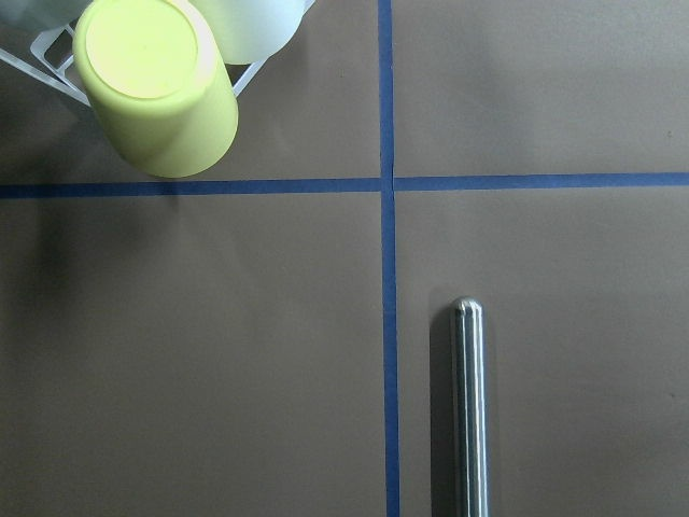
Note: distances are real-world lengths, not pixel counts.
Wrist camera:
Input: Could you work out the distance between the spot at pixel (359, 106) and the spot at pixel (283, 246)?
Output: 11.4cm
Input: depth of the spot at pixel (359, 106)
Output: 35.8cm
Input: Roughly how far is the spot at pixel (553, 375) from the spot at pixel (149, 410) in the actual scene?
Output: 29.3cm
Input: How far back from the lens is the spot at pixel (589, 121)?
Output: 35.9cm
Input: Find the depth of the spot at pixel (108, 261).
Output: 35.8cm
Input: How much distance separates the camera from the spot at pixel (149, 410)?
Output: 36.0cm
